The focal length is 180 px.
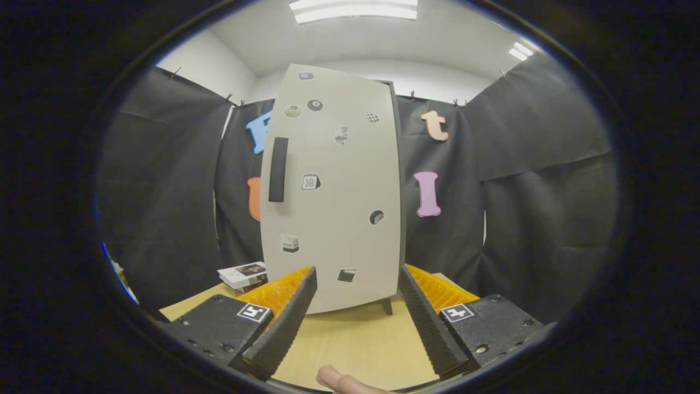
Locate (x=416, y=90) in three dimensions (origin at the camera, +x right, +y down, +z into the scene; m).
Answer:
(0.496, -1.054, 1.099)

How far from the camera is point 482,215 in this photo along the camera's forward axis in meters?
0.999

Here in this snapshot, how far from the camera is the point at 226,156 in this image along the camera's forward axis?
3.150ft

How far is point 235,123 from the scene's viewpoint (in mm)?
983

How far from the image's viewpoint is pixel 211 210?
0.894 metres

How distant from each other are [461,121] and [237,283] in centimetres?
174.3

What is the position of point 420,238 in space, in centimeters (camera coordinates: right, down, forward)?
(39.5, 24.0, 101.5)

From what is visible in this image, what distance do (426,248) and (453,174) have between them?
0.573m

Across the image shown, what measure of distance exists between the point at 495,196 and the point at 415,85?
1166mm

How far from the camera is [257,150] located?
3.209 ft

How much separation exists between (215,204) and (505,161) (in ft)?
6.128

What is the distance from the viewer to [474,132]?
1006 mm

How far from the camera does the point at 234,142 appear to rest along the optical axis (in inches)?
38.20

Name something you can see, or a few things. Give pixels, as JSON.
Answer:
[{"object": "tall pale shoe cabinet", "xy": [334, 186]}, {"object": "dark vertical handle", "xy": [279, 170]}, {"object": "table", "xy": [356, 345]}]

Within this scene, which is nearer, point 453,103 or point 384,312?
point 384,312

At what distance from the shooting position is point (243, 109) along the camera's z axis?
39.41 inches

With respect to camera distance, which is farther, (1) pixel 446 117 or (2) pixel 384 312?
(1) pixel 446 117
